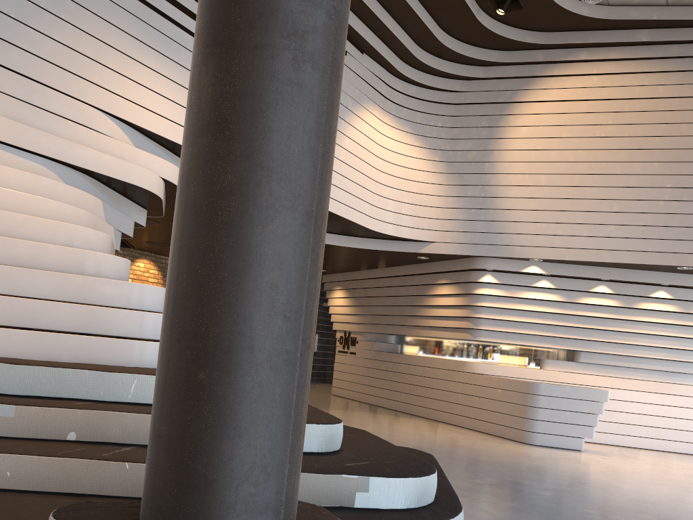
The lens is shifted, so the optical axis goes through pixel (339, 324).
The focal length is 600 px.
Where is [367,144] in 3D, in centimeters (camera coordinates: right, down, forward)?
(39, -256, 850)

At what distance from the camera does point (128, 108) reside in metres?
5.11

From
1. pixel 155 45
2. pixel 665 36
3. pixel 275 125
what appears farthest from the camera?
pixel 665 36

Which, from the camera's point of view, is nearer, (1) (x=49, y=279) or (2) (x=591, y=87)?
(1) (x=49, y=279)

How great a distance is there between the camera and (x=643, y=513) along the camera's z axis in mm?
5111

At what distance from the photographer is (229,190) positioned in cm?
131

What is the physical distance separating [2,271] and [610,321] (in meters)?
8.46

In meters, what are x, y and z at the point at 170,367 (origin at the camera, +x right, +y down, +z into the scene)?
(-0.38, 0.10, 1.35)

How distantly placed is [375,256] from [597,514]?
611 cm

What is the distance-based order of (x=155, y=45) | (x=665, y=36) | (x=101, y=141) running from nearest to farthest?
(x=101, y=141) → (x=155, y=45) → (x=665, y=36)

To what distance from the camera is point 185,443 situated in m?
1.31

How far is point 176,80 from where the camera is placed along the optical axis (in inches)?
217

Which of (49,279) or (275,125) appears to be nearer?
(275,125)

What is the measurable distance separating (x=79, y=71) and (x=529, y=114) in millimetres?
6546

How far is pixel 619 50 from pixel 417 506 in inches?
316

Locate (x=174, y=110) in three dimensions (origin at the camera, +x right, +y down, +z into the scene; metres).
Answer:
(-1.53, -1.98, 5.53)

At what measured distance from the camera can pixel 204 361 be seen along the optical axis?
4.28 ft

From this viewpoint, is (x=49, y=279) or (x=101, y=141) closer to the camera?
(x=49, y=279)

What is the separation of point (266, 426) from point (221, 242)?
42cm

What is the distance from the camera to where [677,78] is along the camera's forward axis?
8258mm

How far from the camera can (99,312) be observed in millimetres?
3644

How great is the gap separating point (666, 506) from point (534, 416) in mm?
3165

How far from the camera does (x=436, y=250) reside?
921 cm
